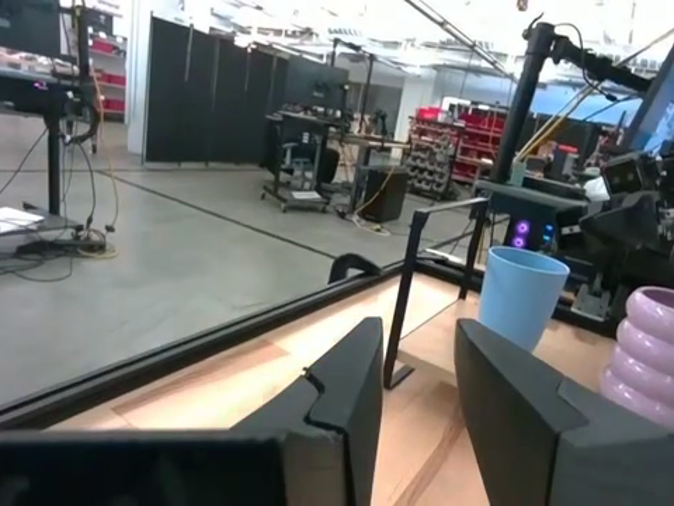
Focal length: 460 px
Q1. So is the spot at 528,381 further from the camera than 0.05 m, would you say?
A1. Yes

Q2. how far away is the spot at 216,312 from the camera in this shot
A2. 2.18 m

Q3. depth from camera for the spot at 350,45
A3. 4.96 m

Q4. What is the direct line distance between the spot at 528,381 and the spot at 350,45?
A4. 5.40 m

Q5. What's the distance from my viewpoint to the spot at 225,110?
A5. 4.88 m

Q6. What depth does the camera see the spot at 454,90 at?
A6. 4.96 m

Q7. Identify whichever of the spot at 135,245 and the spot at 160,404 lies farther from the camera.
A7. The spot at 135,245

